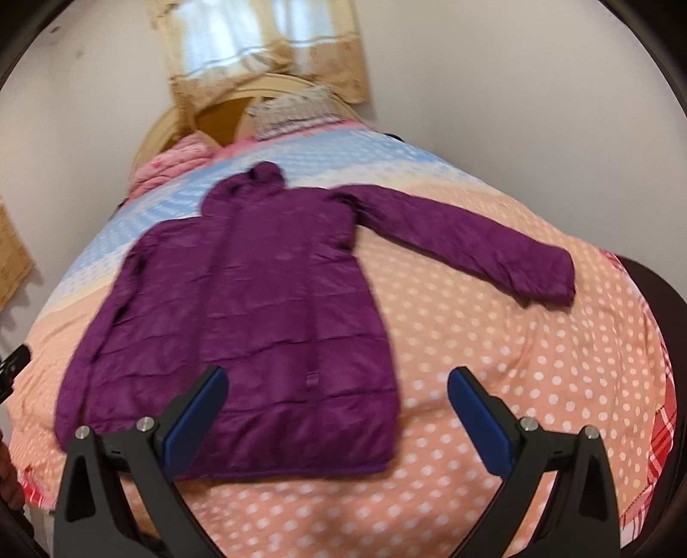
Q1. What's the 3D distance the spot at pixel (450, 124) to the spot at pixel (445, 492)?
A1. 1.997 m

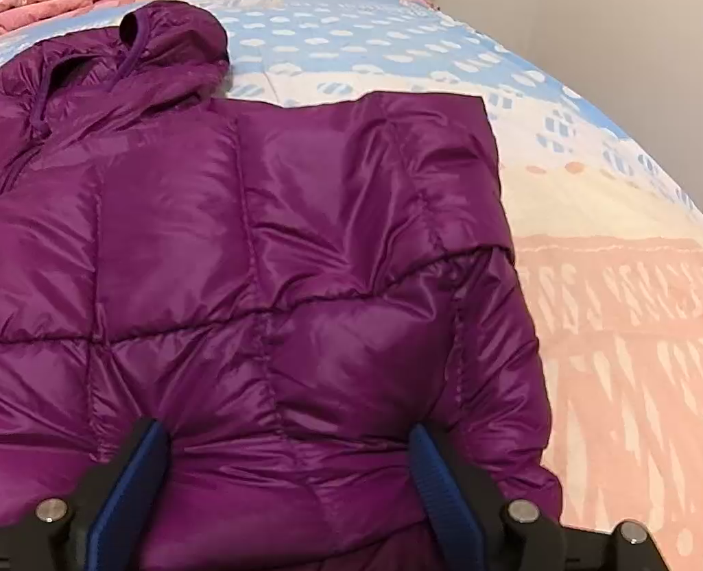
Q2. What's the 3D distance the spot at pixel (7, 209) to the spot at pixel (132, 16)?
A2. 0.251 m

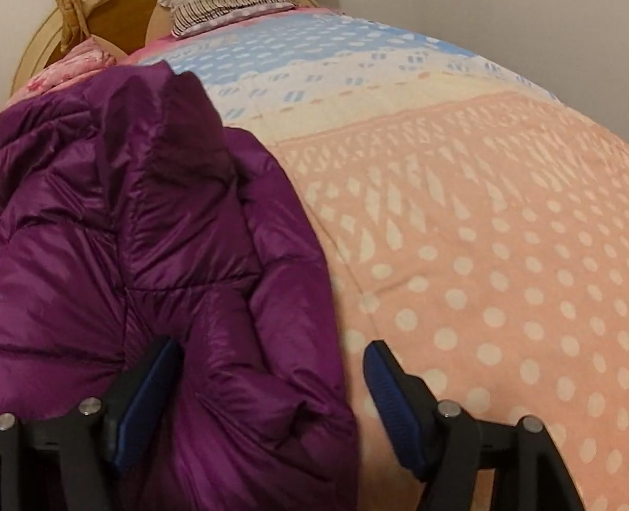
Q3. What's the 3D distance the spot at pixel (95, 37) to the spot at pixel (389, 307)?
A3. 1.797 m

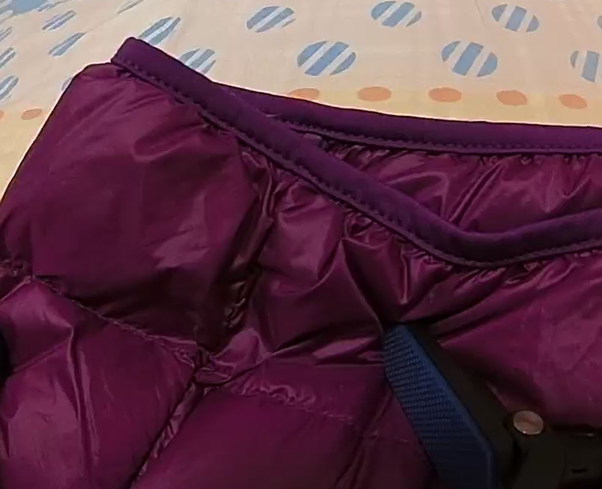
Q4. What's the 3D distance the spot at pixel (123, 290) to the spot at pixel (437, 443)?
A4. 0.076 m

